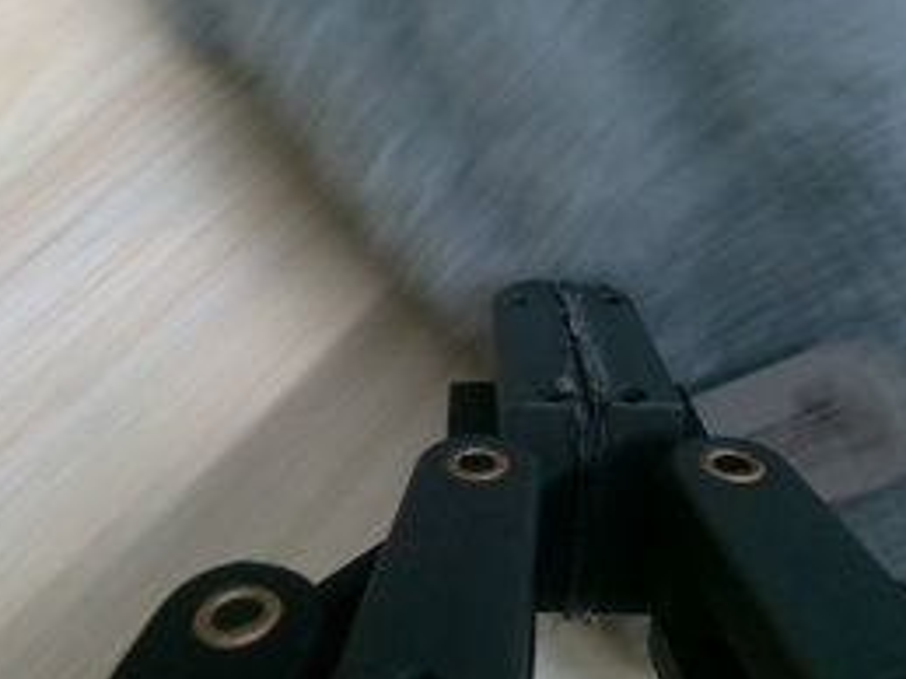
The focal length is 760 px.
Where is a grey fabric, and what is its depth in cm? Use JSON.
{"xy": [725, 99], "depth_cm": 11.4}
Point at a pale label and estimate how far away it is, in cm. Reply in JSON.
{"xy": [820, 418], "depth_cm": 9.5}
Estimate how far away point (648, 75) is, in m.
0.12
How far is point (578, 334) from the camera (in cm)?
9.3
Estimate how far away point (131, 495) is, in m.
0.11
